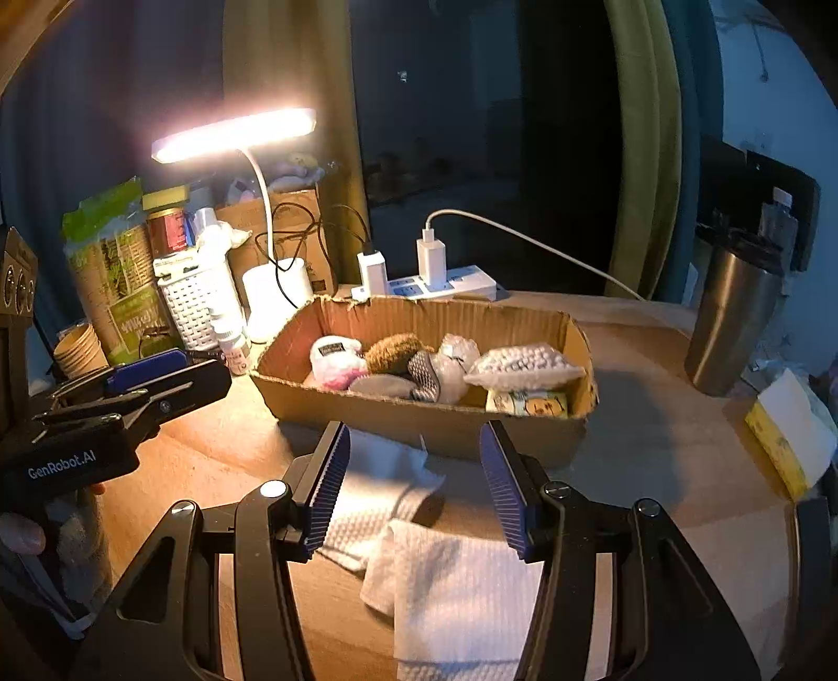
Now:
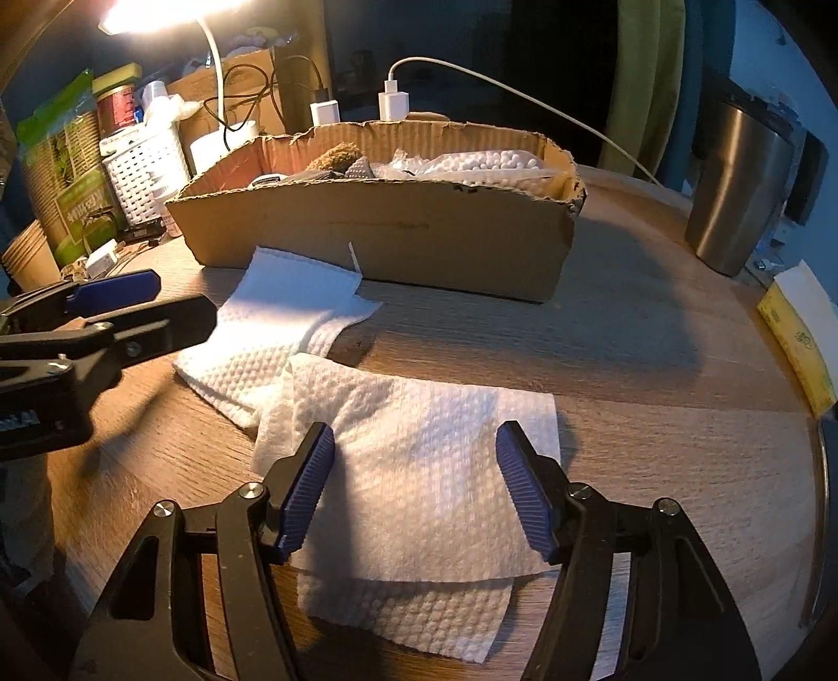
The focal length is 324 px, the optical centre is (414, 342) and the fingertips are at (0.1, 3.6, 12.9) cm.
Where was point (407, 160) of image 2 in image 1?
[456, 345]
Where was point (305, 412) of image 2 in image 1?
[404, 559]
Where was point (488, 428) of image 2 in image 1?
[524, 570]
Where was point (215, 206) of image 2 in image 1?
[299, 392]
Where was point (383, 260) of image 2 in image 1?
[444, 444]
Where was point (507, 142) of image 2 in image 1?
[537, 323]
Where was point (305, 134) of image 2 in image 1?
[362, 302]
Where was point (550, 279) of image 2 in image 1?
[568, 457]
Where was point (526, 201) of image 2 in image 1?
[553, 421]
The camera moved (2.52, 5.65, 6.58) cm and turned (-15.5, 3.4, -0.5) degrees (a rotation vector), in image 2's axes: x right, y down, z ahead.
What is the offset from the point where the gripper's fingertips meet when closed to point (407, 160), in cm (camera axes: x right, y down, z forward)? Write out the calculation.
In image 1: (456, 345)
Lens distortion: too large to triangulate
Depth ~ 20.2 cm
Right of the camera ~ -0.5 cm
Down from the camera ~ -12.9 cm
From the fingertips = (right, down, depth) - fingertips = (-0.5, -12.9, 20.2) - (0.1, 3.6, 12.9) = (-0.6, -16.5, 7.3) cm
Between the fingers? no
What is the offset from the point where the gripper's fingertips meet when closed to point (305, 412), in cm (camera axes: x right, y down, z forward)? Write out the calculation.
In image 1: (404, 559)
Lens distortion: large, but it has little effect on this depth
With the camera's turn undone = (404, 559) rotated by (15.5, -3.4, 0.5) degrees = (386, 450)
Disparity in x = 386 - 305 = 81 px
Pixels from centre = 386 - 414 = -28 px
Depth = (focal length * move right - pixels from centre * move ahead) / disparity = (324 * 2.52 - (-28) * 6.58) / 81 = (816.48 - (-184.24)) / 81 = 1000.72 / 81 = 12.4 cm
Right of the camera ~ -4.4 cm
Down from the camera ~ 2.8 cm
From the fingertips = (right, down, depth) - fingertips = (-4.4, 2.8, 12.4) - (0.1, 3.6, 12.9) = (-4.5, -0.8, -0.5) cm
Between the fingers? maybe
